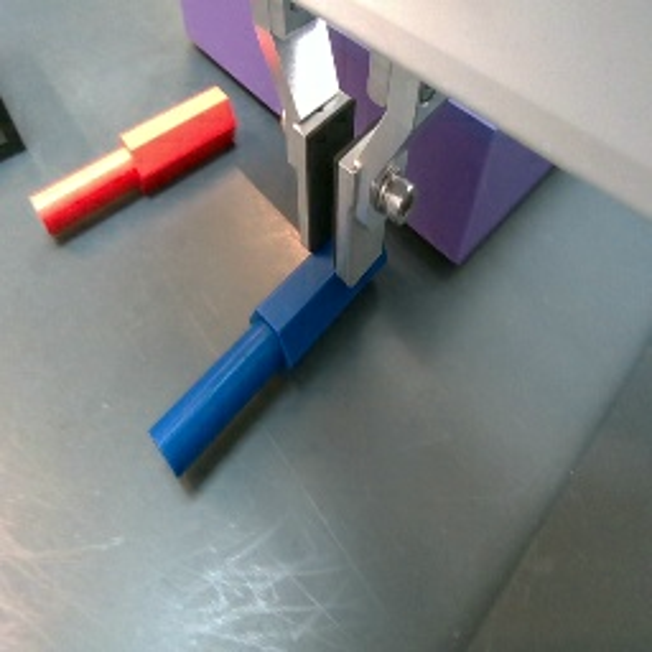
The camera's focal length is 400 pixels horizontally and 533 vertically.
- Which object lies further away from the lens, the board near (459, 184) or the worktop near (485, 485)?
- the board
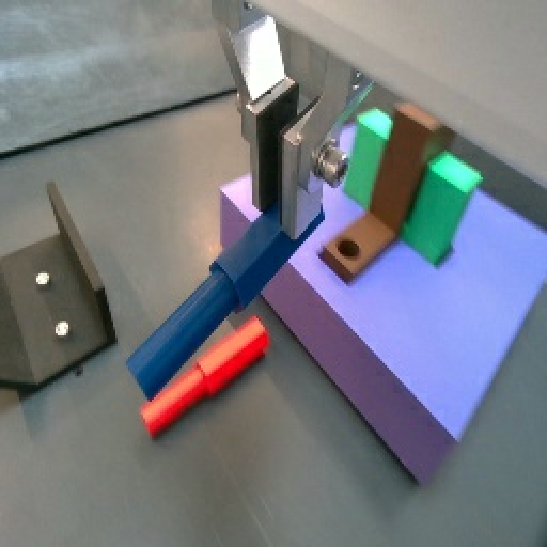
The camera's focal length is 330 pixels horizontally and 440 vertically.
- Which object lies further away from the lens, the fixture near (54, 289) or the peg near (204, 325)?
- the fixture
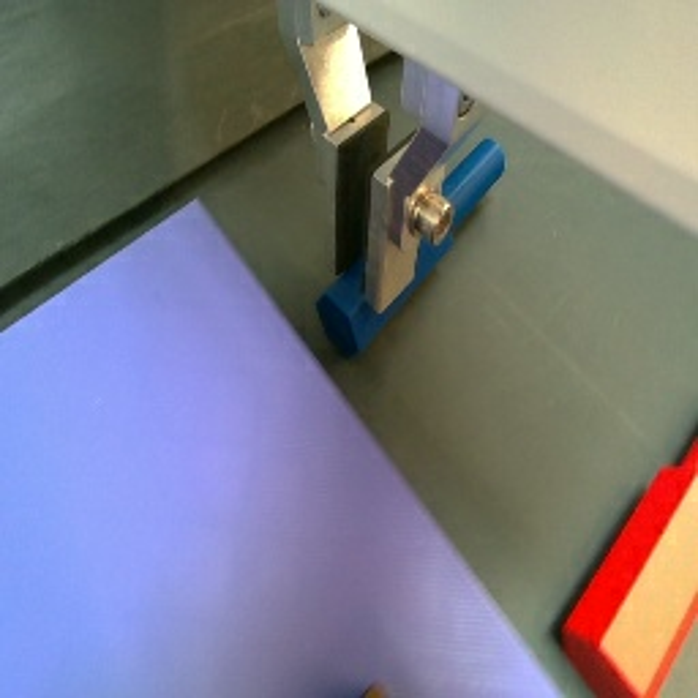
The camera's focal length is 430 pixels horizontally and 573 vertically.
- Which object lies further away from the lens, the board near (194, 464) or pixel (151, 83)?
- pixel (151, 83)
